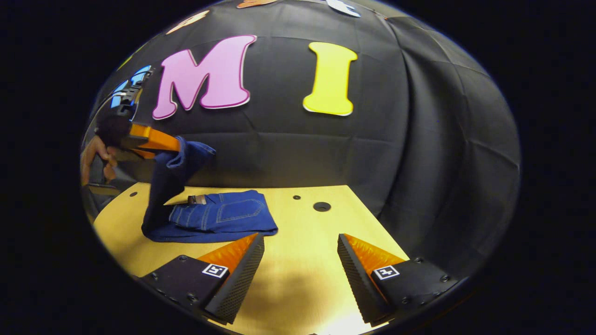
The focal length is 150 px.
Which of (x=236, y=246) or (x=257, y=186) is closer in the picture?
(x=236, y=246)

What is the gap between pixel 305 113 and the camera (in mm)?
414

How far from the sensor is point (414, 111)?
0.427 meters

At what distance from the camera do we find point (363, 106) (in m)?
0.424

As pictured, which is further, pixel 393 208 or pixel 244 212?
pixel 393 208

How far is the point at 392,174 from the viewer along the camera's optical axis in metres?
0.570

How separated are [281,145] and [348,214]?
0.316 meters

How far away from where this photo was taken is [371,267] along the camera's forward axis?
7.2cm

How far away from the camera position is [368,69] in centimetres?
35.9

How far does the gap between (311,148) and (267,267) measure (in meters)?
0.401

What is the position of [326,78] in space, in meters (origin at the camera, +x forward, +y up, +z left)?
(0.365, 0.318, -0.084)

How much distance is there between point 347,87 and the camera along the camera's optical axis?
0.385 meters

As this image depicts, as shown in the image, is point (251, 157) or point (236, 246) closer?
point (236, 246)

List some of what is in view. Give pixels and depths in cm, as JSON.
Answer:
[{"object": "dark blue jeans", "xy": [219, 216], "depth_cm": 34.3}]

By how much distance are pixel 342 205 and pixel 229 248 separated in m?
0.406

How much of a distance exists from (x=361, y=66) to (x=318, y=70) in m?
0.165

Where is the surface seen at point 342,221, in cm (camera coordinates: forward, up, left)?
(37.9, -15.9, -11.9)

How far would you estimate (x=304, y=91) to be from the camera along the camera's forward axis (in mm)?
379
